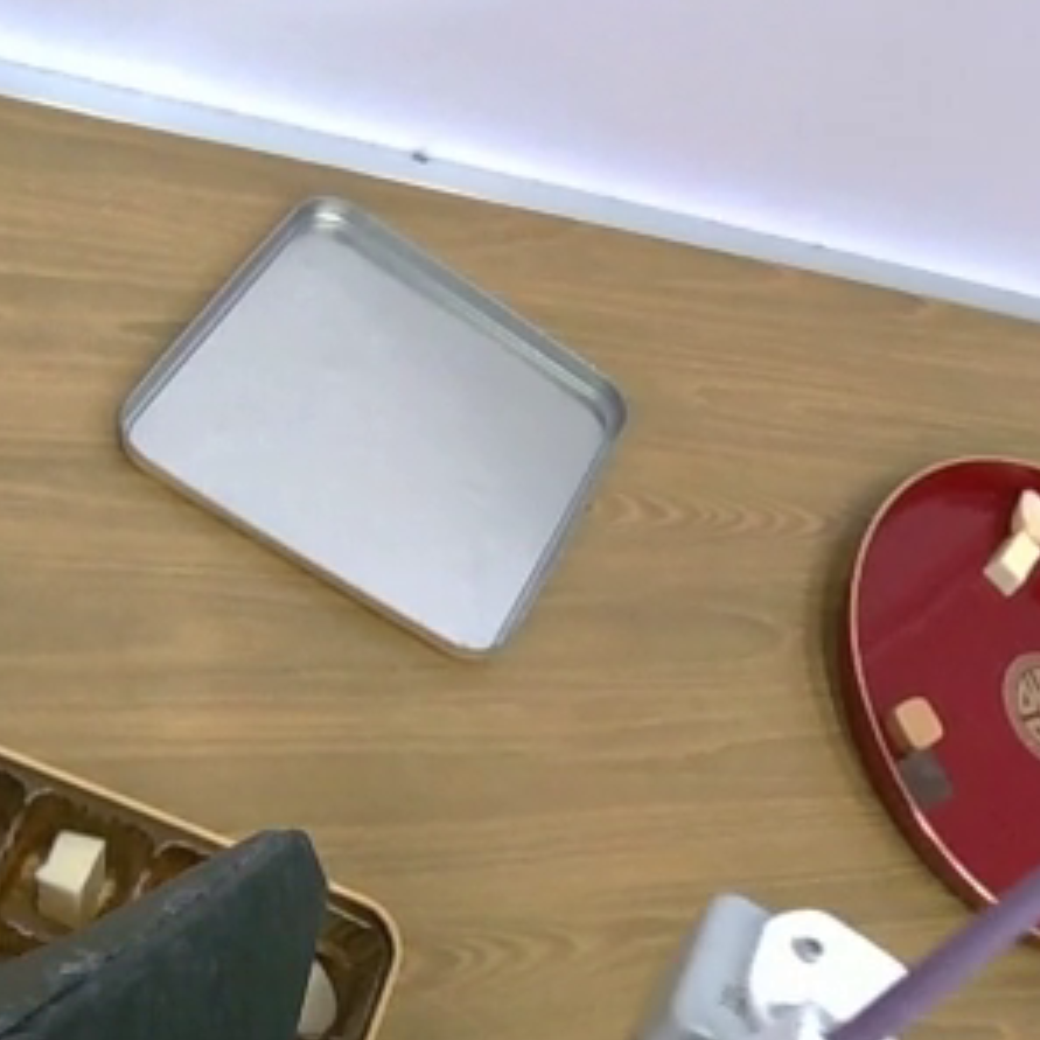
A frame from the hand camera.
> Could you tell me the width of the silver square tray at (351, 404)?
about 0.190 m
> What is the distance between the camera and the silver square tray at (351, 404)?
about 0.625 m
